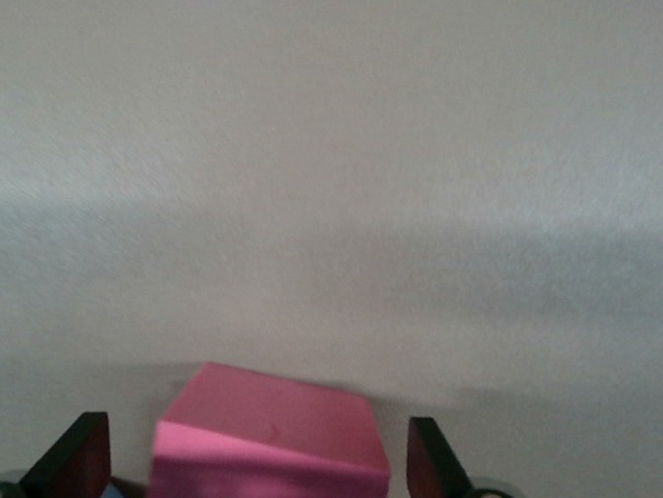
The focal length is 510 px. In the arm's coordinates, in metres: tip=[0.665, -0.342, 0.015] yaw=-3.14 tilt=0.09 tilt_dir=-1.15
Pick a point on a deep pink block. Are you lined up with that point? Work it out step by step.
Deep pink block: pixel (270, 465)
Going straight down, the gripper lands at: (259, 441)
Error right in the picture ≈ 0.007 m
Error up in the picture ≈ 0.009 m (measured parallel to the ground, though from here the point appears below the landing spot)
Picture right, in the arm's axes = (cos(yaw), sin(yaw)) = (cos(-3.14), sin(-3.14)) = (-1.000, -0.002)
Picture up, in the arm's axes = (-sin(yaw), cos(yaw)) = (0.002, -1.000)
Move = error right · picture right + error up · picture up = 0.007 · (-1.000, -0.002) + 0.009 · (0.002, -1.000) = (-0.007, -0.009) m
Target = tip + move = (0.665, -0.342) + (-0.007, -0.009) = (0.658, -0.351) m
Distance to move = √((-0.007)² + (-0.009)²) = 0.011 m
Lined up (within 0.02 m)? 0.011 < 0.02, so yes
